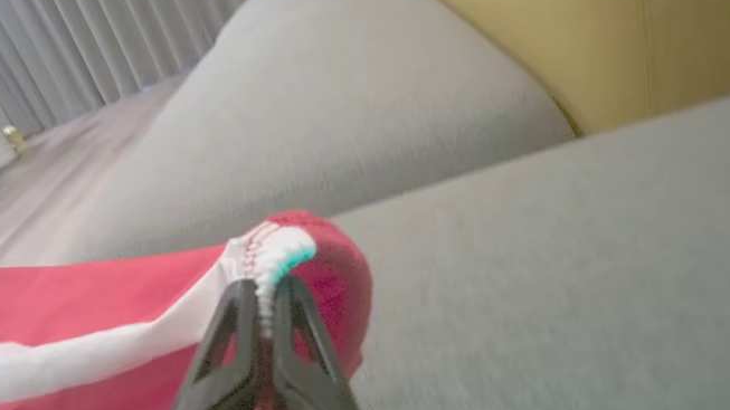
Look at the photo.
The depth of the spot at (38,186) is ninety-two inches.
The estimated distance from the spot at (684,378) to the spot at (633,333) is one inch.
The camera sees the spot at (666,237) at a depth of nine inches.
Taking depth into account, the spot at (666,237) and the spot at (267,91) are twenty-two inches apart.
